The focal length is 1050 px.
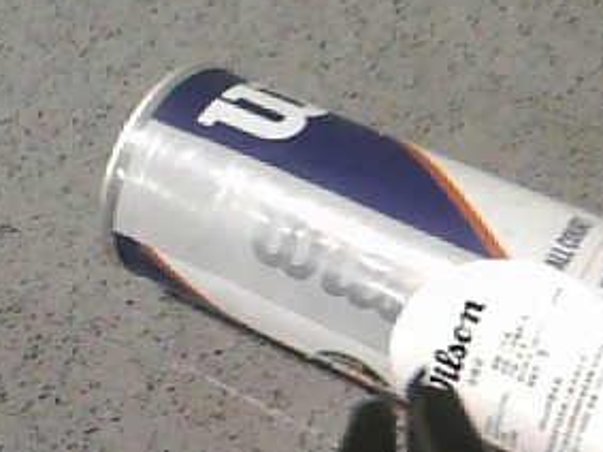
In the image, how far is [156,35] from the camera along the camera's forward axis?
45.4 cm

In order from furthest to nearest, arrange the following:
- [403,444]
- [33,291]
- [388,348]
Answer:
1. [33,291]
2. [388,348]
3. [403,444]

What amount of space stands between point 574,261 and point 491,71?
0.153m

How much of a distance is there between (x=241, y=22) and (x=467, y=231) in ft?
0.645

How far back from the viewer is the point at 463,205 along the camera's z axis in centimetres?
29.8

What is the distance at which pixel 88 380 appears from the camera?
367 millimetres

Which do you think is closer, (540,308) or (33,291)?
(540,308)

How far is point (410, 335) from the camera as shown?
0.949 ft

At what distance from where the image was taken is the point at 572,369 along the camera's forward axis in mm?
272

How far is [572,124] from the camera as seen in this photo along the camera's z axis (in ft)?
1.304

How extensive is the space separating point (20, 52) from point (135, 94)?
60mm

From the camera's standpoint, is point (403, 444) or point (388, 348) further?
point (388, 348)

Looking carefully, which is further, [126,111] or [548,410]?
[126,111]

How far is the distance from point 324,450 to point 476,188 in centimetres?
10.0

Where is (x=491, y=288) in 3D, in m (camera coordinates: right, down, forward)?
(0.051, 0.017, 0.282)

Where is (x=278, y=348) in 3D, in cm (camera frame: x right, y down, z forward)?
(-0.8, 4.2, 36.3)

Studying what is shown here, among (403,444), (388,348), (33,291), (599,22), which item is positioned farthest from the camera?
(599,22)

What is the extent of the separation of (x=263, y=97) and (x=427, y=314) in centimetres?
9.2

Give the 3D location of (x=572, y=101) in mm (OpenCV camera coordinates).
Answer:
(106, -49, 404)

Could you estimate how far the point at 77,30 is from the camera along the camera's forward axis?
0.462 m

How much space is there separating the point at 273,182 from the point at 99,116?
0.147m

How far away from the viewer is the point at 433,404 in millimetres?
111

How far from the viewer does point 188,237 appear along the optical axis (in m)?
0.319
